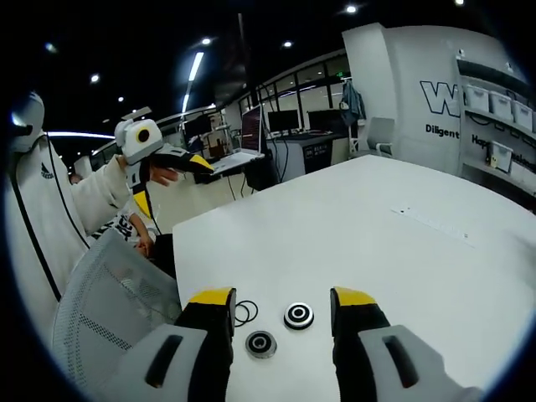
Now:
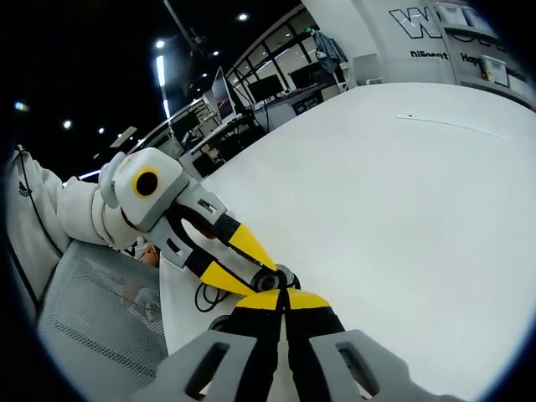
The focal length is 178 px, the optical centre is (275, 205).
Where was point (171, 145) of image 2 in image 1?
[176, 138]
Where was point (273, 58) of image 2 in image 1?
[298, 90]
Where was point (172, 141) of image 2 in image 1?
[178, 135]
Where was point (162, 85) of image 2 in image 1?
[190, 79]
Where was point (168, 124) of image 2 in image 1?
[180, 118]
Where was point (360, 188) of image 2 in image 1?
[348, 267]
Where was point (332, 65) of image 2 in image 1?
[350, 119]
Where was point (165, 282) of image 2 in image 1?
[186, 294]
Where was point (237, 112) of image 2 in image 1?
[261, 152]
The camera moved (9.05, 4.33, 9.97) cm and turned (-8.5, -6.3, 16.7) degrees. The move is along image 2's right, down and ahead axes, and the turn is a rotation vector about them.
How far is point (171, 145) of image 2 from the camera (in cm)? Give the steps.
Match in image 1: (176, 138)
Lens distortion: too large to triangulate
Estimated depth ≈ 471.0 cm
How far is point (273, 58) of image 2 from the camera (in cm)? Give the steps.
Match in image 1: (298, 90)
Lens distortion: too large to triangulate
Estimated depth ≈ 314.8 cm
